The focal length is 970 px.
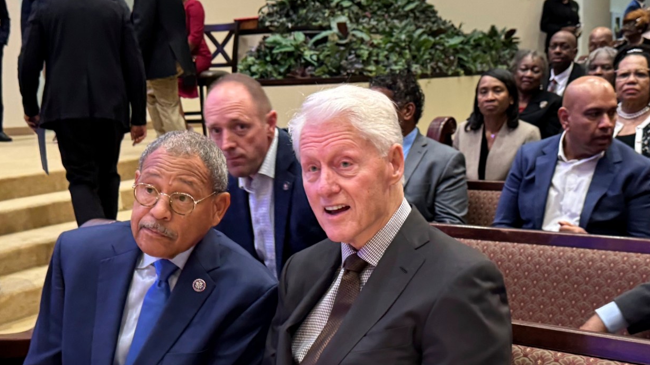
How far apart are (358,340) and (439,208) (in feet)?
7.54

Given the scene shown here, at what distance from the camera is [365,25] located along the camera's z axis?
31.7 feet

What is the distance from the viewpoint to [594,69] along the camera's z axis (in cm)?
591

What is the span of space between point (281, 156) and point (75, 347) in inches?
42.6

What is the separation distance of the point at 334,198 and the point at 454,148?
2.76 meters

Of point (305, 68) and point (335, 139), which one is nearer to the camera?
point (335, 139)

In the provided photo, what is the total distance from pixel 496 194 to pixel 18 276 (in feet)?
9.00

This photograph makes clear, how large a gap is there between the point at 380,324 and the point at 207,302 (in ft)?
1.77

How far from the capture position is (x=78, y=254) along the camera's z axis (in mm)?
2329

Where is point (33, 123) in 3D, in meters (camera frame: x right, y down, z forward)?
(-1.52, -0.30, 5.13)

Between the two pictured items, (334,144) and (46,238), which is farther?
(46,238)

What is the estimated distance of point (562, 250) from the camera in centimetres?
281

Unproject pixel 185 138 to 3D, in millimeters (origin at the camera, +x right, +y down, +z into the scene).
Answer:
(-335, -104, 2353)

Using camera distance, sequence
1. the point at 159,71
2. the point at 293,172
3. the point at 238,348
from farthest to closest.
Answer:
the point at 159,71 → the point at 293,172 → the point at 238,348

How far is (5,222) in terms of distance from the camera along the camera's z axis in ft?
19.7

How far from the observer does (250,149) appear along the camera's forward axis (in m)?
3.08

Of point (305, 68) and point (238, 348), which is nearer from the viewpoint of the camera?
point (238, 348)

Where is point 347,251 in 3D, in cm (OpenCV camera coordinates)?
(5, 14, 201)

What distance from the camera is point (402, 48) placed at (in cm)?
944

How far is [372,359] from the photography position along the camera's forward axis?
180cm

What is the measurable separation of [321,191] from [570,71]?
226 inches

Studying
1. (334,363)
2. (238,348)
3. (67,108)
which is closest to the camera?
(334,363)

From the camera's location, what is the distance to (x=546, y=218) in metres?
3.72
